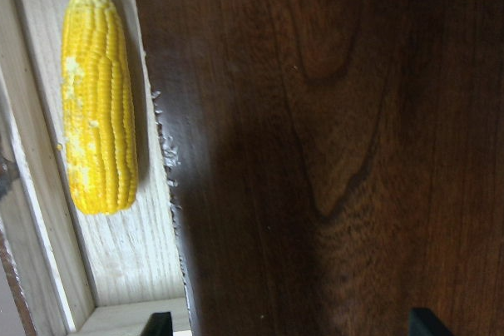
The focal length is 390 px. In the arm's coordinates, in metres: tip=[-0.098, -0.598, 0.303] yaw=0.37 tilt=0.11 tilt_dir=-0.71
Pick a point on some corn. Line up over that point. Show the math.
Corn: pixel (99, 125)
Going straight down, the gripper lands at: (268, 234)
Error right in the picture: about -0.117 m
Error up in the picture: about 0.073 m
Picture right, in the arm's axes = (cos(yaw), sin(yaw)) = (cos(0.37), sin(0.37)) = (0.932, 0.362)
Picture up, in the arm's axes = (-sin(yaw), cos(yaw)) = (-0.362, 0.932)
Move = error right * picture right + error up * picture up = -0.117 * (0.932, 0.362) + 0.073 * (-0.362, 0.932) = (-0.135, 0.026) m
Goal = tip + move = (-0.098, -0.598) + (-0.135, 0.026) = (-0.233, -0.572) m
Distance to move = sqrt((-0.135)^2 + 0.026^2) = 0.137 m
Lined up before the move (within 0.02 m)? 0.137 >= 0.02, so no
